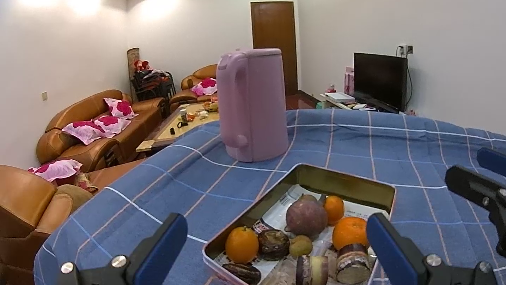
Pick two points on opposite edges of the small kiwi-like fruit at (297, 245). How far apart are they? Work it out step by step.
Physical size: about 2.5 cm
Endpoints: (289, 248), (312, 242)
Size in pixels = sqrt((312 - 289)^2 + (248 - 242)^2) = 24 px
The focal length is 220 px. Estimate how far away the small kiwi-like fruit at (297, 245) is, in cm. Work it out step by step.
Depth = focal length * physical size / size in pixels = 220 * 2.5 / 24 = 22.9 cm
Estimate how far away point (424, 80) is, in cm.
132.6
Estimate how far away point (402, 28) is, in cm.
138.8
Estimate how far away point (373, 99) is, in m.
1.846
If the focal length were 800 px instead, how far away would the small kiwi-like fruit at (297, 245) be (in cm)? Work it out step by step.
Depth = focal length * physical size / size in pixels = 800 * 2.5 / 24 = 83.3 cm
